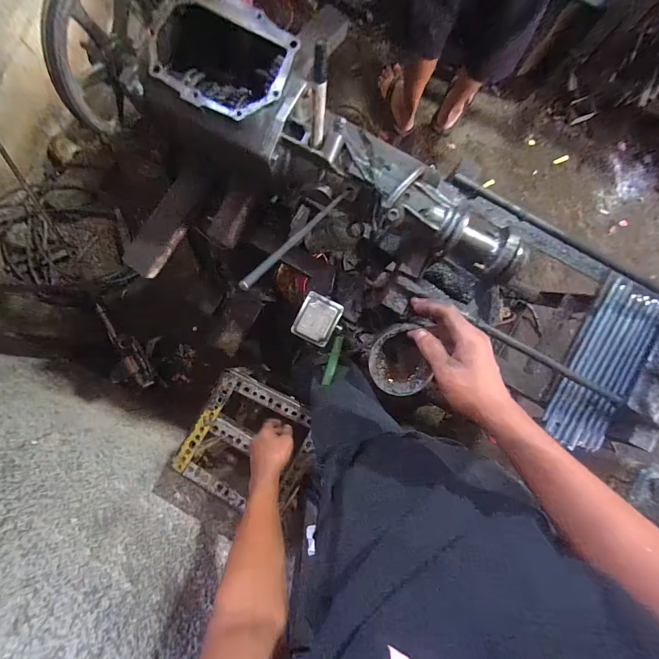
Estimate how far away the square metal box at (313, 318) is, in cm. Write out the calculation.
Edge pixels: (328, 297), (306, 341)
Physical size ≈ 9.2 cm
Apparent size = √((328 - 306)² + (341 - 297)²) = 49 px
Focal length ≈ 340 px
Distance = focal length × physical size / apparent size = 340 × 9.2 / 49 = 63.8 cm
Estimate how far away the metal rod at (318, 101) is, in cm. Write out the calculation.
Edge pixels: (321, 39), (318, 149)
Physical size ≈ 13.7 cm
Apparent size = √((321 - 318)² + (149 - 39)²) = 110 px
Distance = focal length × physical size / apparent size = 340 × 13.7 / 110 = 42.3 cm
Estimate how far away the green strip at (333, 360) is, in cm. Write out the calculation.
Edge pixels: (340, 334), (326, 385)
Physical size ≈ 10.4 cm
Apparent size = √((340 - 326)² + (385 - 334)²) = 53 px
Distance = focal length × physical size / apparent size = 340 × 10.4 / 53 = 66.7 cm
